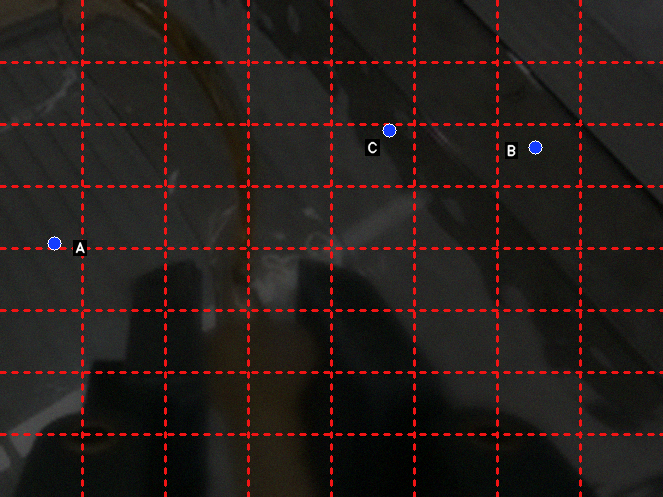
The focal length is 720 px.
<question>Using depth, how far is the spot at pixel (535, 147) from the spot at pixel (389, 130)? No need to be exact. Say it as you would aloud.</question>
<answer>Fifty-one millimetres</answer>
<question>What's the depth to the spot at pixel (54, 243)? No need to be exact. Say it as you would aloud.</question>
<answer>Two hundred thirty-seven millimetres</answer>
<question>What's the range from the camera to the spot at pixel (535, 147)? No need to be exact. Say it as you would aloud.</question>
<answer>Two hundred forty-five millimetres</answer>
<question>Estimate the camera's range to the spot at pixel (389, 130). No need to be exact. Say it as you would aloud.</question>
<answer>Two hundred twenty-five millimetres</answer>
